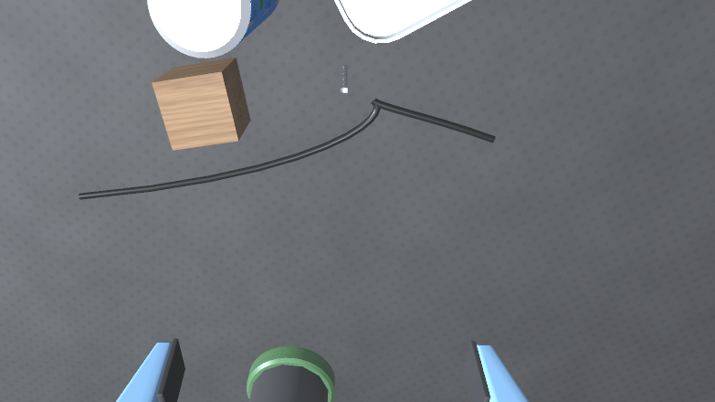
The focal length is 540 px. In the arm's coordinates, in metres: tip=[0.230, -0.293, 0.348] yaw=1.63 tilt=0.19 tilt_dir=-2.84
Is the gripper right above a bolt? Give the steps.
Bolt: pixel (345, 80)
Spot straight below the gripper: (346, 70)
Gap right in the picture ≈ 0.000 m
Gap up in the picture ≈ -0.008 m
Picture right, in the arm's axes = (cos(yaw), sin(yaw)) = (cos(1.63), sin(1.63)) = (-0.059, 0.998)
Picture up, in the arm's axes = (-sin(yaw), cos(yaw)) = (-0.998, -0.059)
Move = gap right × picture right + gap up × picture up = 0.000 × (-0.059, 0.998) + (-0.008) × (-0.998, -0.059) = (0.008, 0.000) m
Goal = tip + move = (0.230, -0.293) + (0.008, 0.000) = (0.238, -0.293) m
Length of the move = √(0.008² + 0.000²) = 0.008 m
Lined up (within 0.02 m)? 0.008 < 0.02, so yes
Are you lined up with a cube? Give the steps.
Cube: pixel (203, 103)
Spot straight below the gripper: (346, 70)
Gap right in the picture ≈ -0.100 m
Gap up in the picture ≈ -0.016 m
Picture right, in the arm's axes = (cos(yaw), sin(yaw)) = (cos(1.63), sin(1.63)) = (-0.059, 0.998)
Picture up, in the arm's axes = (-sin(yaw), cos(yaw)) = (-0.998, -0.059)
Move = gap right × picture right + gap up × picture up = -0.100 × (-0.059, 0.998) + (-0.016) × (-0.998, -0.059) = (0.022, -0.099) m
Goal = tip + move = (0.230, -0.293) + (0.022, -0.099) = (0.252, -0.392) m
Length of the move = √(0.022² + (-0.099)²) = 0.101 m
Lined up (within 0.02 m)? 0.101 ≥ 0.02, so no
